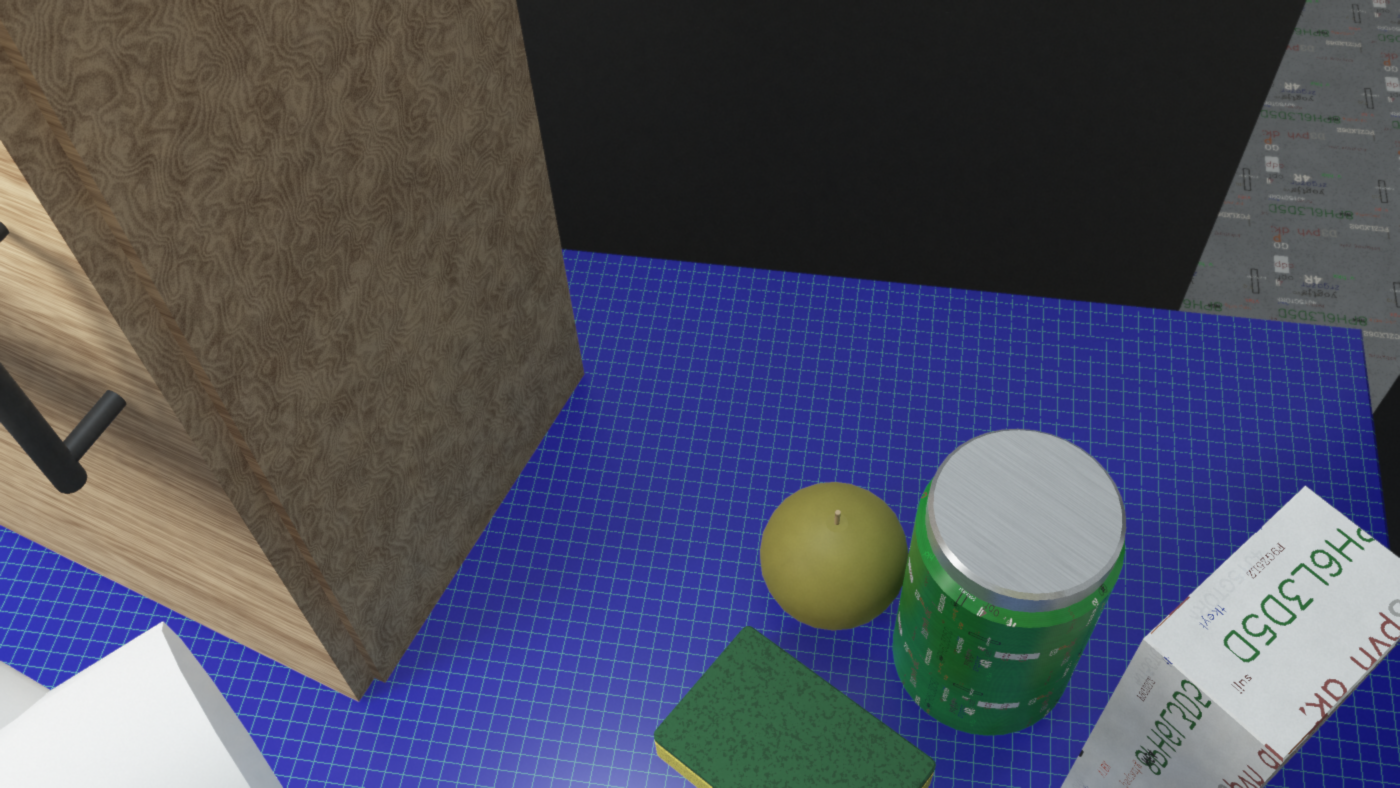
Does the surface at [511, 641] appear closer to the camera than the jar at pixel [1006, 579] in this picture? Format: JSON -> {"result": false}
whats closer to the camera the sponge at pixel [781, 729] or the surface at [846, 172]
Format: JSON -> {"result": "sponge at pixel [781, 729]"}
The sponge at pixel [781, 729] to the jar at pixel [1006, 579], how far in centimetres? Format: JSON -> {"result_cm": 15.0}
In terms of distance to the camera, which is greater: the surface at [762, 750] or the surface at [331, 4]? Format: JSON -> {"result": "surface at [762, 750]"}
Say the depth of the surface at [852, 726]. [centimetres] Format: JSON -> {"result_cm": 64.2}
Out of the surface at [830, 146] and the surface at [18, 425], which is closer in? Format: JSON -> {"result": "surface at [18, 425]"}
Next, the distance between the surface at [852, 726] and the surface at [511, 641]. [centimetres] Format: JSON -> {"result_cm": 17.7}
